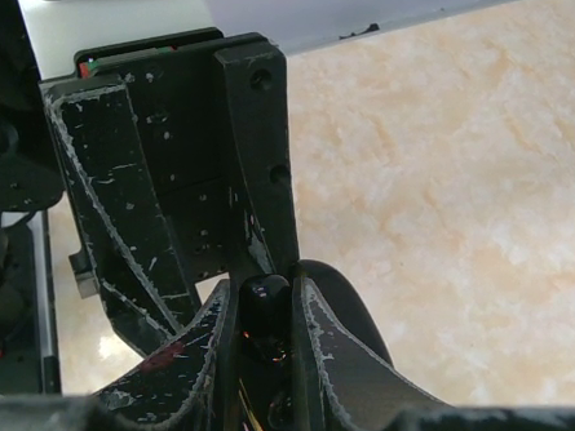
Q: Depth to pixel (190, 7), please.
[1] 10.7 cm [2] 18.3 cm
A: 2
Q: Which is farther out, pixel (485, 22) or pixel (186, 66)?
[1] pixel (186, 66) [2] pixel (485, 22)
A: 2
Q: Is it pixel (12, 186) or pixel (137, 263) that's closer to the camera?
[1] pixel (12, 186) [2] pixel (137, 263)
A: 2
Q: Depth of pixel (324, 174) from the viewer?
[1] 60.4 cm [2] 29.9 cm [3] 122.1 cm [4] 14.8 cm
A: 1
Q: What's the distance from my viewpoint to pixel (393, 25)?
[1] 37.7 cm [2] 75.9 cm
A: 2
